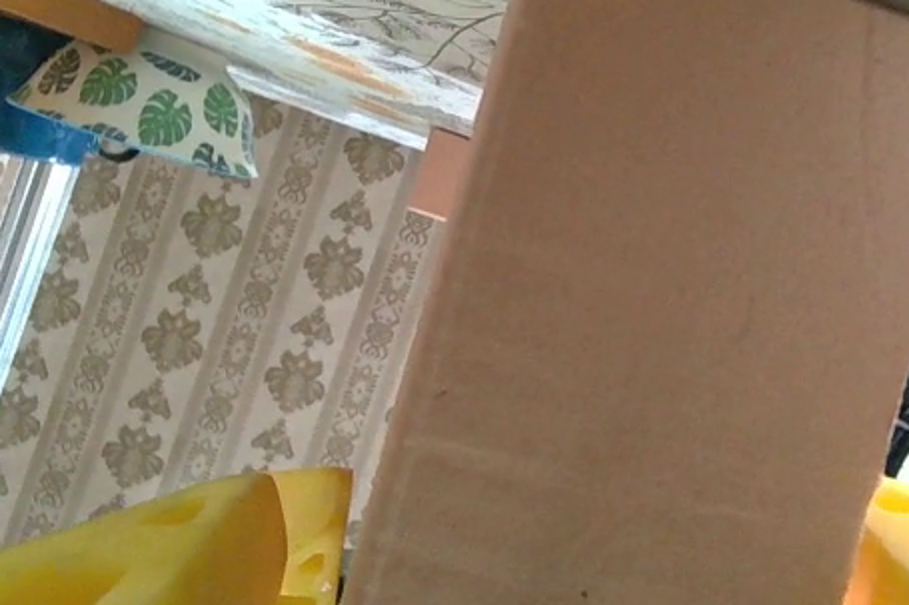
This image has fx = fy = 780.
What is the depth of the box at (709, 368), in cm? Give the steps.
Real size ≈ 4.2 cm
Endpoints: (432, 291), (890, 419)
Size in the image = √((890 - 432)² + (419 - 291)²) = 476 px
Depth = focal length × real size / size in the image = 780 × 4.2 / 476 = 6.9 cm
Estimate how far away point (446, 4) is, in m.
0.12
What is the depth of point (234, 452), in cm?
86.6
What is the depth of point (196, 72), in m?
0.37
